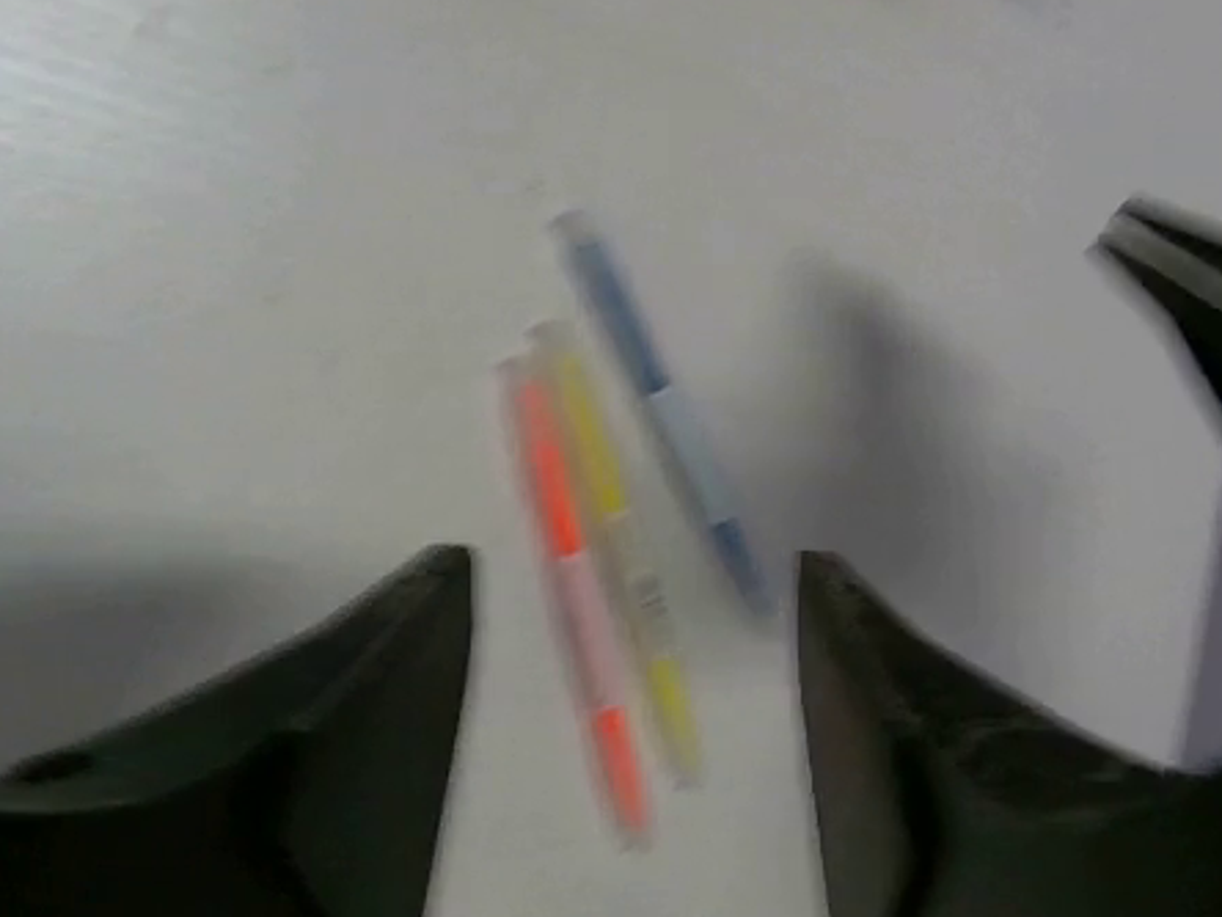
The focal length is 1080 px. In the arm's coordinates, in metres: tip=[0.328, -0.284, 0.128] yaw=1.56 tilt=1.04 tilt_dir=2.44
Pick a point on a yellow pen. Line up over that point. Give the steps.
Yellow pen: at (590, 441)
Spot straight below the gripper: (254, 475)
Offset right in the image ≈ 0.087 m
Offset up in the image ≈ -0.001 m
Image right, in the arm's axes = (cos(yaw), sin(yaw)) = (cos(1.56), sin(1.56)) = (0.011, 1.000)
Image up, in the arm's axes = (-sin(yaw), cos(yaw)) = (-1.000, 0.011)
Move = offset right × image right + offset up × image up = 0.087 × (0.011, 1.000) + (-0.001) × (-1.000, 0.011) = (0.002, 0.087) m
Target = tip + move = (0.328, -0.284) + (0.002, 0.087) = (0.330, -0.197) m
Distance to move = √(0.002² + 0.087²) = 0.087 m
Lined up before moving (within 0.02 m)? 0.087 ≥ 0.02, so no
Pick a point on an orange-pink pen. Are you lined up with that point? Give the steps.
Orange-pink pen: at (590, 626)
Spot straight below the gripper: (254, 475)
Offset right in the image ≈ 0.090 m
Offset up in the image ≈ -0.053 m
Image right, in the arm's axes = (cos(yaw), sin(yaw)) = (cos(1.56), sin(1.56)) = (0.011, 1.000)
Image up, in the arm's axes = (-sin(yaw), cos(yaw)) = (-1.000, 0.011)
Move = offset right × image right + offset up × image up = 0.090 × (0.011, 1.000) + (-0.053) × (-1.000, 0.011) = (0.054, 0.089) m
Target = tip + move = (0.328, -0.284) + (0.054, 0.089) = (0.382, -0.195) m
Distance to move = √(0.054² + 0.089²) = 0.104 m
Lined up (within 0.02 m)? 0.104 ≥ 0.02, so no
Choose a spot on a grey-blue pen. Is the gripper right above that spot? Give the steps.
Grey-blue pen: at (705, 494)
Spot straight below the gripper: (254, 475)
Offset right in the image ≈ 0.130 m
Offset up in the image ≈ -0.022 m
Image right, in the arm's axes = (cos(yaw), sin(yaw)) = (cos(1.56), sin(1.56)) = (0.011, 1.000)
Image up, in the arm's axes = (-sin(yaw), cos(yaw)) = (-1.000, 0.011)
Move = offset right × image right + offset up × image up = 0.130 × (0.011, 1.000) + (-0.022) × (-1.000, 0.011) = (0.023, 0.130) m
Target = tip + move = (0.328, -0.284) + (0.023, 0.130) = (0.351, -0.154) m
Distance to move = √(0.023² + 0.130²) = 0.132 m
Lined up (within 0.02 m)? 0.132 ≥ 0.02, so no
